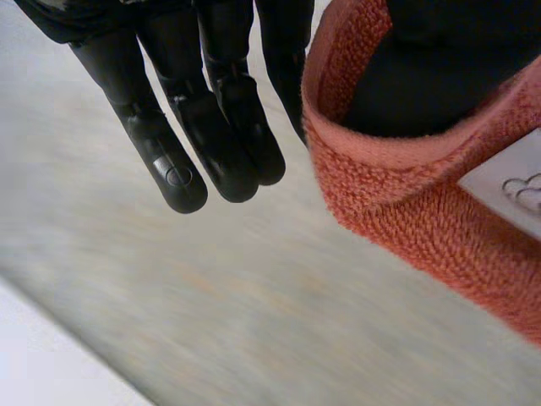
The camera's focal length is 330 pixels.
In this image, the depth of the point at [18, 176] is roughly 0.727 meters.
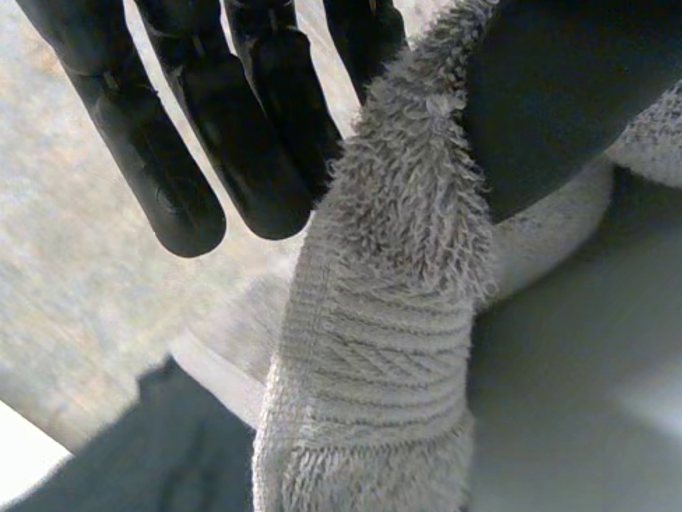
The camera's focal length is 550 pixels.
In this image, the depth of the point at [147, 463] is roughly 0.247 meters.
